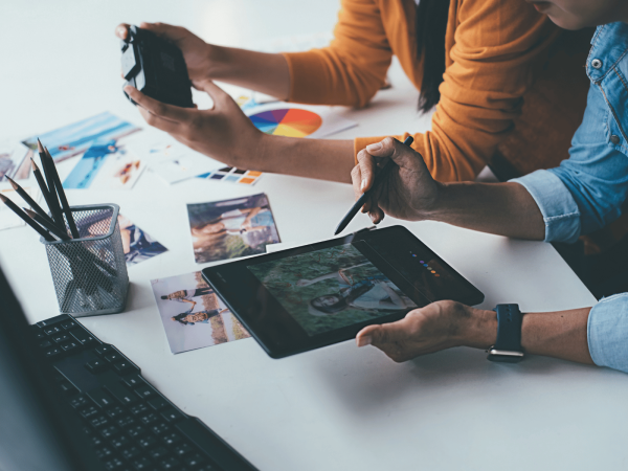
The straight-line distance between the tablet located at column 335, row 289 and the pen located at column 367, row 193 is 118 millimeters.
From where the picture was taken, the mesh pencil holder located at column 90, row 264 is about 776 millimeters away.
From the viewpoint of this photo, the pen located at column 367, row 193 is 839 millimeters away.
The camera sees the tablet located at column 335, row 289 at a depth of 774 millimeters.
Along the camera's viewing axis, the surface at column 363, row 249 is 827 millimeters out.
Measured in 3D, the distance from the digital camera located at column 156, row 68 to the mesh pencil holder located at column 90, row 264 is 306 millimeters.
Along the camera's viewing axis, the digital camera located at column 156, row 68 is 985 millimeters out.
